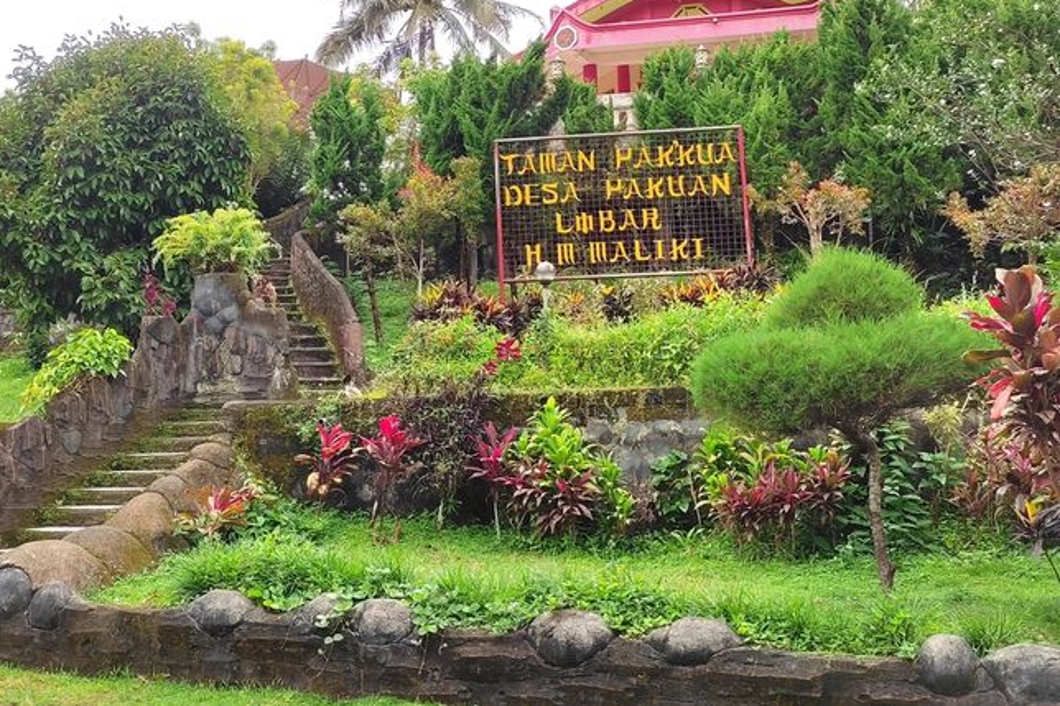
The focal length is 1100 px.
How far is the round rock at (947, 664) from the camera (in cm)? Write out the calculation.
Opposite edges: (915, 664), (979, 664)
Physical span ≈ 30.4 cm
Span in the image = 979 − 915 = 64 px
Depth = focal length × physical span ÷ span in the image = 1100 × 30.4 ÷ 64 = 522.5 cm
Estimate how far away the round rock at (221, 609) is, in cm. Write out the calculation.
Opposite edges: (187, 609), (255, 609)
Physical span ≈ 40.5 cm
Span in the image = 255 − 187 = 68 px
Depth = focal length × physical span ÷ span in the image = 1100 × 40.5 ÷ 68 = 655.1 cm
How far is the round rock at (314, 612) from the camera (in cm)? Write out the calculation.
Opposite edges: (294, 628), (336, 596)
Physical span ≈ 30.9 cm
Span in the image = √((336 − 294)² + (628 − 596)²) = 53 px
Depth = focal length × physical span ÷ span in the image = 1100 × 30.9 ÷ 53 = 641.3 cm
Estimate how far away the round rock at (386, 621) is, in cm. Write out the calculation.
Opposite edges: (352, 622), (413, 622)
Physical span ≈ 34.7 cm
Span in the image = 413 − 352 = 61 px
Depth = focal length × physical span ÷ span in the image = 1100 × 34.7 ÷ 61 = 625.7 cm
